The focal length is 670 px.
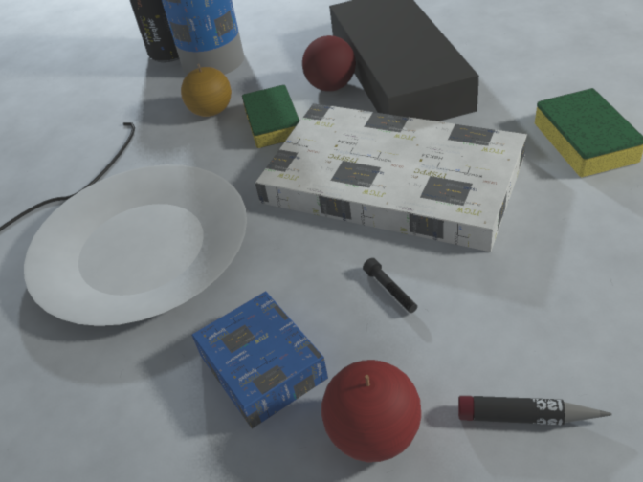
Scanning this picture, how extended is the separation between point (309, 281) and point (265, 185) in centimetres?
12.2

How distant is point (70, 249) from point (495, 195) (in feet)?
1.398

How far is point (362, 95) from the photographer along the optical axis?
827mm

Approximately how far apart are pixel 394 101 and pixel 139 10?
1.288 ft

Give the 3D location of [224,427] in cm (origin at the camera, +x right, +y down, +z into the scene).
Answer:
(-7.6, 14.7, 52.2)

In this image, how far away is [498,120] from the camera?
2.483 feet

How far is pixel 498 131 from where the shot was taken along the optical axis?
2.281 ft

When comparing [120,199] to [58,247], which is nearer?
[58,247]

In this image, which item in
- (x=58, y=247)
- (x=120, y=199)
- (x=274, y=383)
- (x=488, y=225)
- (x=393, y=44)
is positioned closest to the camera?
(x=274, y=383)

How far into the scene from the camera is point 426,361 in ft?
1.781

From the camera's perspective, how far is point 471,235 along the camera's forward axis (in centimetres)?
61.3

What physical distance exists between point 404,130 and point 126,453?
0.422 metres

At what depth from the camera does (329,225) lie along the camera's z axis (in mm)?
670

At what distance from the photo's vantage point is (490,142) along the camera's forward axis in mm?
685

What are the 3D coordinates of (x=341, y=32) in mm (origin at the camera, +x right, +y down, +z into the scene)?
(26, -273, 874)

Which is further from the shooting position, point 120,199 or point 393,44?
point 393,44

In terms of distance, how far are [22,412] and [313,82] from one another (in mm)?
488

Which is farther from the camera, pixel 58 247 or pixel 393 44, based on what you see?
pixel 393 44

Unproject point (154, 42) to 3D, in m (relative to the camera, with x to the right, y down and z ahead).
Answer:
(-0.231, -0.275, 0.921)

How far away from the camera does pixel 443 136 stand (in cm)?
70.1

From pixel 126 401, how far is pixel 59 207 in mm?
262

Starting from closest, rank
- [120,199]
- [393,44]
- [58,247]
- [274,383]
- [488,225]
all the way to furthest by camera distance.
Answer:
1. [274,383]
2. [488,225]
3. [58,247]
4. [120,199]
5. [393,44]

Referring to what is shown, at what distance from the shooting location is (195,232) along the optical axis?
2.230 ft
